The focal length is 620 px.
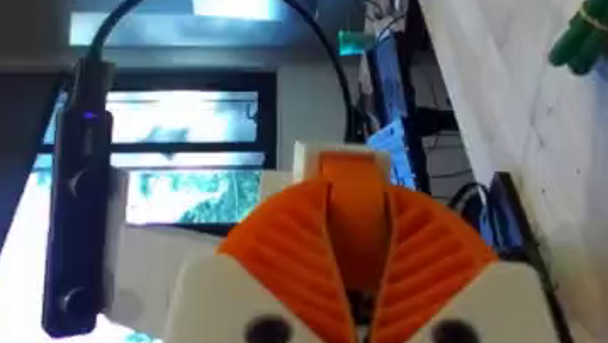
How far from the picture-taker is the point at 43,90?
10.478ft

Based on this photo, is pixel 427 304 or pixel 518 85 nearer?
pixel 427 304

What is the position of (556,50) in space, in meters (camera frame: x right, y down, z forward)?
(0.146, -0.070, 0.350)

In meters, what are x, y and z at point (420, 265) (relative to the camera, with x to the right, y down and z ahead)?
(0.026, 0.021, 0.137)

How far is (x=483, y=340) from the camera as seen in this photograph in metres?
0.112

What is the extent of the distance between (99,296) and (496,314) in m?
0.268

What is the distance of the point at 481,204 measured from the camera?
0.555 m

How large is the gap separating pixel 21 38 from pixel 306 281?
3317 mm

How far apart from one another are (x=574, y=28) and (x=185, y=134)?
9.917ft

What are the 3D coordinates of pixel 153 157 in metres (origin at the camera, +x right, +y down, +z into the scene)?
(-0.758, -0.074, 3.213)

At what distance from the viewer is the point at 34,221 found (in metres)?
2.798

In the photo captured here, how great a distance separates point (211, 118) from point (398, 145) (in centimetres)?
244.7

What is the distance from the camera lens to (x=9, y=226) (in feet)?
8.905

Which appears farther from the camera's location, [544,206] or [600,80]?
[544,206]

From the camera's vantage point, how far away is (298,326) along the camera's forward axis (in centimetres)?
11.6

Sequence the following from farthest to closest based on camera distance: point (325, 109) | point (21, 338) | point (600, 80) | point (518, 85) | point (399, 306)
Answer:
point (325, 109)
point (21, 338)
point (518, 85)
point (600, 80)
point (399, 306)

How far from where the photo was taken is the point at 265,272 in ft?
0.437

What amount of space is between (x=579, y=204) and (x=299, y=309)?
30.6cm

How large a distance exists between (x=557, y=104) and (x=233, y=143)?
2.856 metres

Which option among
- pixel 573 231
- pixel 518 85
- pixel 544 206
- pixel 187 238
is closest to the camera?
pixel 187 238

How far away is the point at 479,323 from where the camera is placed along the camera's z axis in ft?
0.381

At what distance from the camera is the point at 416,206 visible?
6.19 inches

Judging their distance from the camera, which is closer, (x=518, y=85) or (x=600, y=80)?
(x=600, y=80)
